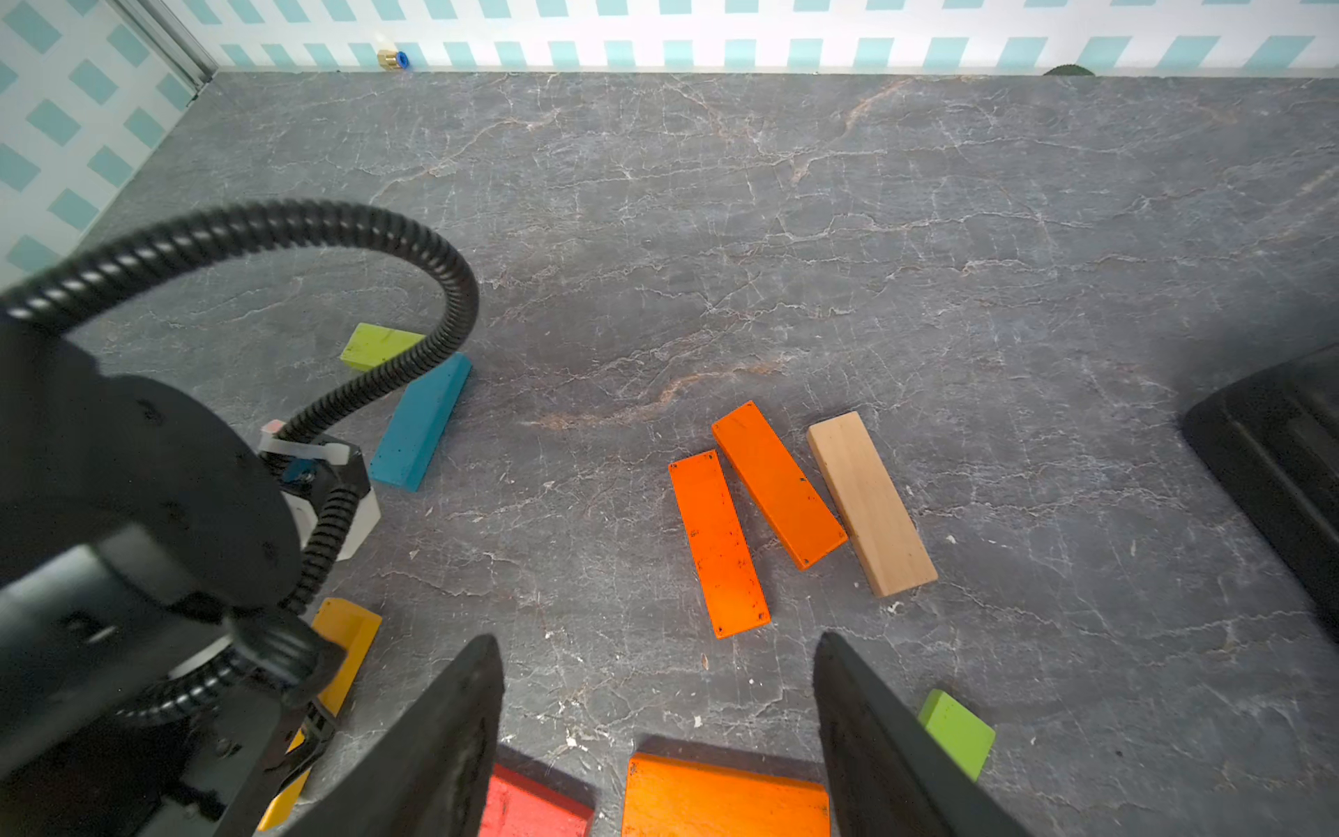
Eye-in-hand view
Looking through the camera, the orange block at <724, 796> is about 20.9 cm away.
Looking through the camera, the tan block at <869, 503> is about 25.2 cm away.
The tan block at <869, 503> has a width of 3.2 cm.
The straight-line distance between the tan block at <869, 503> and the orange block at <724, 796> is 14.8 cm.
